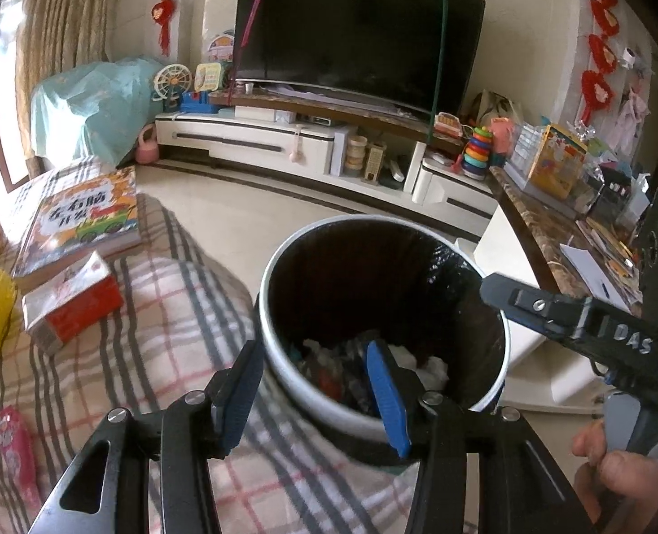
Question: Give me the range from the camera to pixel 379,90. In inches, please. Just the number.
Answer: 43

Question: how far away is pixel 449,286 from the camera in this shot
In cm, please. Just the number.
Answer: 26

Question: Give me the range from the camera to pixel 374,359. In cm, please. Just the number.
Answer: 11

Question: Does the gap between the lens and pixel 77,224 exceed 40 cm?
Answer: No

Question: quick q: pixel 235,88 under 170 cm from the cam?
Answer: Yes

